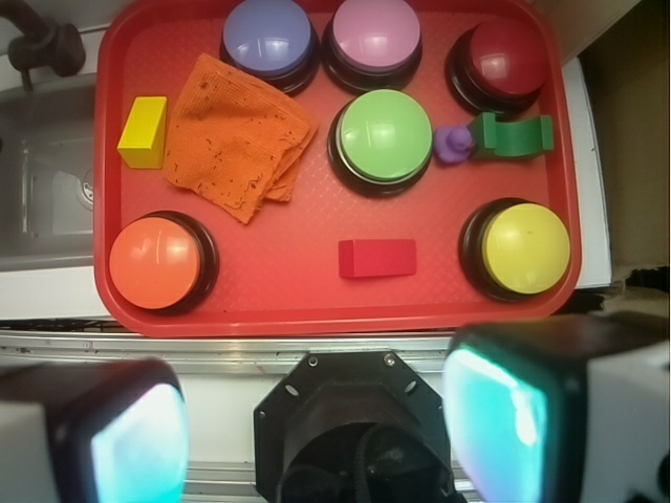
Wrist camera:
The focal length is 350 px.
Tell me the distance from the viewpoint to point (553, 26). Roughly is fine.
Answer: approximately 283 mm
Say whether point (322, 443) sits closer to the lens than point (198, 132) does.
Answer: yes
Point (584, 118) is how far from the camera? Roughly is fine.
Answer: approximately 305 mm
Find the distance between point (287, 99) and the camera. Roughly is fine.
Answer: approximately 267 mm
Estimate how far from the lens point (418, 261) is. Roughly is fine.
Answer: approximately 296 mm
Along the viewing direction, how far away is point (329, 43)? Roughly is fine.
Answer: approximately 279 mm
